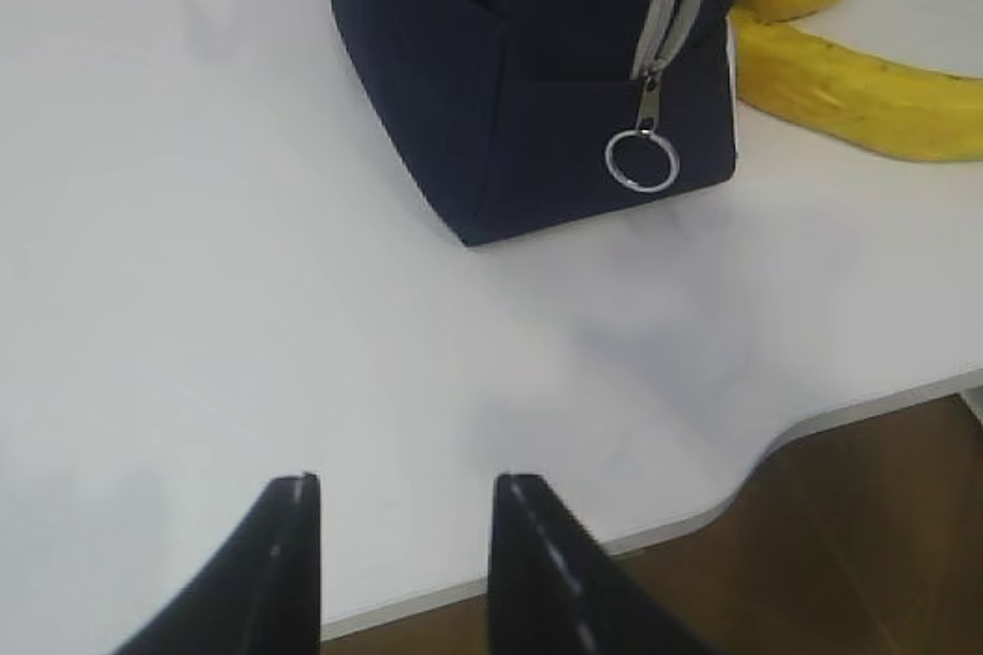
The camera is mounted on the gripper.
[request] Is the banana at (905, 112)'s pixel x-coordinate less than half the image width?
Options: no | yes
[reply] no
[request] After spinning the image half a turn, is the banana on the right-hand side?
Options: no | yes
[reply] no
